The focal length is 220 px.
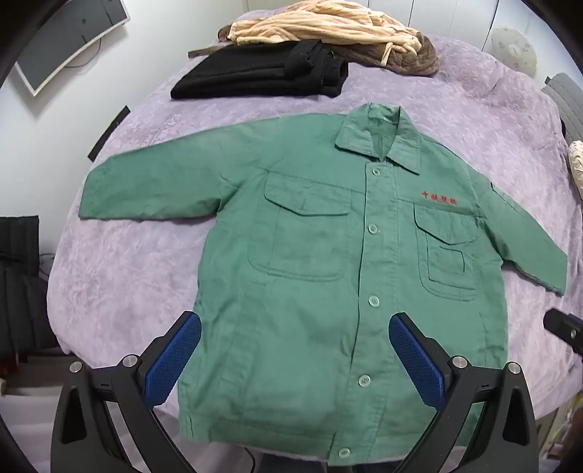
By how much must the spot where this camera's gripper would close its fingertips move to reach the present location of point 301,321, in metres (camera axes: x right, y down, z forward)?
(0.010, 0.052, 0.129)

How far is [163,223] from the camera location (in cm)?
39.7

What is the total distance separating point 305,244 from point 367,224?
0.09 metres

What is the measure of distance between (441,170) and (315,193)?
24.0cm

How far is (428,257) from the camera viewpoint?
0.904 feet

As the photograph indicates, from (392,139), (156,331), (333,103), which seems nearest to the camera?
(156,331)

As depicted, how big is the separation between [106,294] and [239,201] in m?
0.37

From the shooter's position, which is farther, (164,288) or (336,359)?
(164,288)

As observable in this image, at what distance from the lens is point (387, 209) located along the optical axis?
1.025ft

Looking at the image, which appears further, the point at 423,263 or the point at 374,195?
the point at 374,195

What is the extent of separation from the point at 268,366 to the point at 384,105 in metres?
0.54

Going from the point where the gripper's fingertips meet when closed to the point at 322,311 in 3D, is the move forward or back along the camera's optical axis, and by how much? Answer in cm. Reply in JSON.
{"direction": "forward", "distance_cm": 13.2}

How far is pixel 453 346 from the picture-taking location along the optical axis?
21.0 cm

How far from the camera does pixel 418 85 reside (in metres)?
0.46

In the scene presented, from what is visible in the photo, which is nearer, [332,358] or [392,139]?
[332,358]

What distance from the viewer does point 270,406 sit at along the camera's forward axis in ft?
0.70

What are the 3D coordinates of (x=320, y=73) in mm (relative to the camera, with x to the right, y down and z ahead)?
(61, -389, 385)

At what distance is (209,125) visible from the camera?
50.0 centimetres

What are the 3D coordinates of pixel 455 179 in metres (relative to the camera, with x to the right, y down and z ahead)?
(0.286, -0.121, 0.309)

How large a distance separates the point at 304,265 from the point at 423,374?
0.23 meters

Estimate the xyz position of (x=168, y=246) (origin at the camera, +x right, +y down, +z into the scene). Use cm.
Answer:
(-23.1, -0.4, 37.1)

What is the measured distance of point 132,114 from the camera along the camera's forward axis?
28.25 inches

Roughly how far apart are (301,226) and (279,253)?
50mm

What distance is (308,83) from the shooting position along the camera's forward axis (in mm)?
408

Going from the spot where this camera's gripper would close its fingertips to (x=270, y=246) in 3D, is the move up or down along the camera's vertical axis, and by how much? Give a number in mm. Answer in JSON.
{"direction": "up", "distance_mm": 37}

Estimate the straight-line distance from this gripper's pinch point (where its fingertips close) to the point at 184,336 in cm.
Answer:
6.5

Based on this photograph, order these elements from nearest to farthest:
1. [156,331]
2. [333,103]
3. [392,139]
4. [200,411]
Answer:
[200,411], [156,331], [392,139], [333,103]
